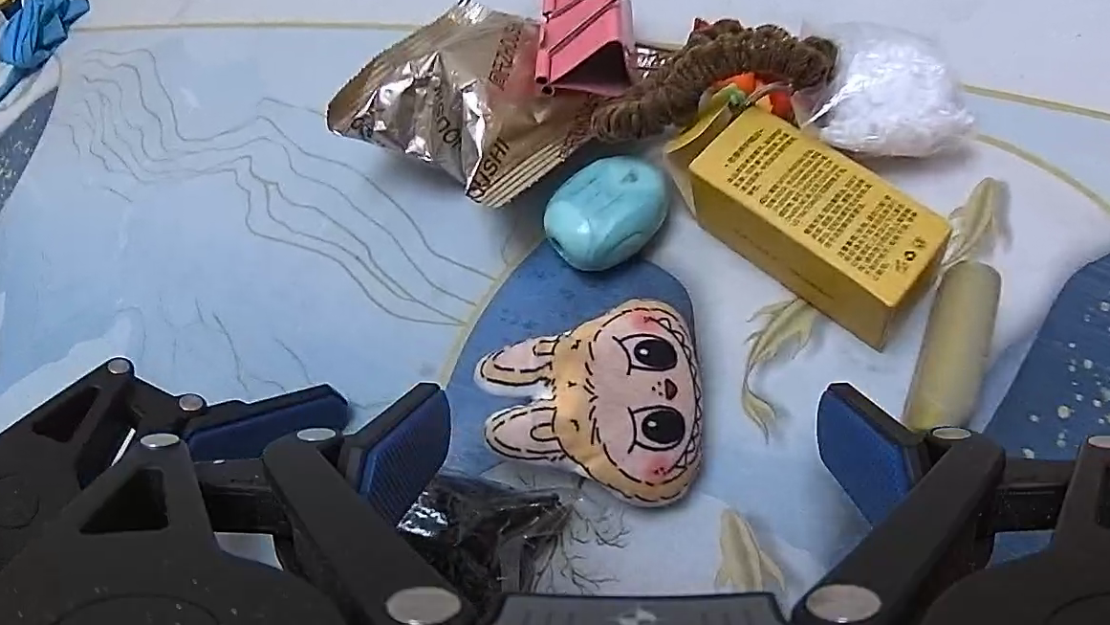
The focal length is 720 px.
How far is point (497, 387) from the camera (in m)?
0.175
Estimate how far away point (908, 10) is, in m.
0.262
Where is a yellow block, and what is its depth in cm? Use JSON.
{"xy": [787, 201], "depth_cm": 18.7}
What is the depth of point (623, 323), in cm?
18.0
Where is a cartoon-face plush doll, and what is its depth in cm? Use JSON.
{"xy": [612, 412], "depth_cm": 16.5}
